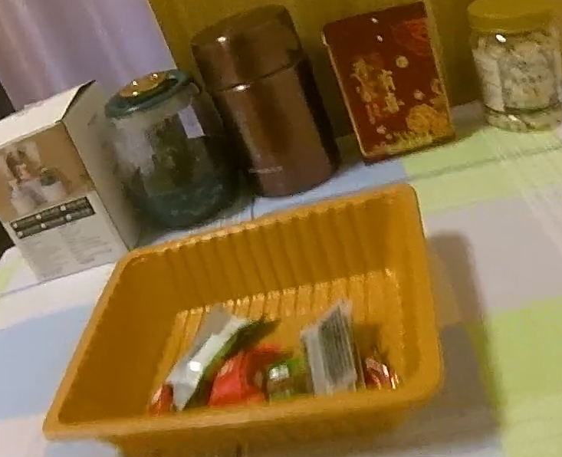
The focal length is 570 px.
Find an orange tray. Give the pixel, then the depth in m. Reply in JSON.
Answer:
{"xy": [116, 356], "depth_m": 0.449}

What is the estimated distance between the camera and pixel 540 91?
56.6cm

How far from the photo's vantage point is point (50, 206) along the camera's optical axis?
60.7 cm

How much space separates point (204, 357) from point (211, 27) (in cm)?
36.5

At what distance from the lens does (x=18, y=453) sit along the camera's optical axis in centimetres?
43.9

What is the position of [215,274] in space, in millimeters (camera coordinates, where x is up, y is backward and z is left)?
(-41, -508, 59)

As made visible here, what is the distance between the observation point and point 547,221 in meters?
0.464

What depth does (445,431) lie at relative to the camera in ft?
1.091

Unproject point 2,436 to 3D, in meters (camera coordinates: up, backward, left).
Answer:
(-0.182, -0.462, 0.262)

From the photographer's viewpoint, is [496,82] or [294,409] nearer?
[294,409]

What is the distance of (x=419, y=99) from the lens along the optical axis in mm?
588

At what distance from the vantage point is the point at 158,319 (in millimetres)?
512

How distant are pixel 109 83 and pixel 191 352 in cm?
130.6

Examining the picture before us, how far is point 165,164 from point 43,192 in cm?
14.1

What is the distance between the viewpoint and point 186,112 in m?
0.600

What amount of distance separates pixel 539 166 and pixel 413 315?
283 millimetres

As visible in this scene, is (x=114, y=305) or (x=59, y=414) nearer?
(x=59, y=414)

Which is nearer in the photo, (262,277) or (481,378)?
(481,378)
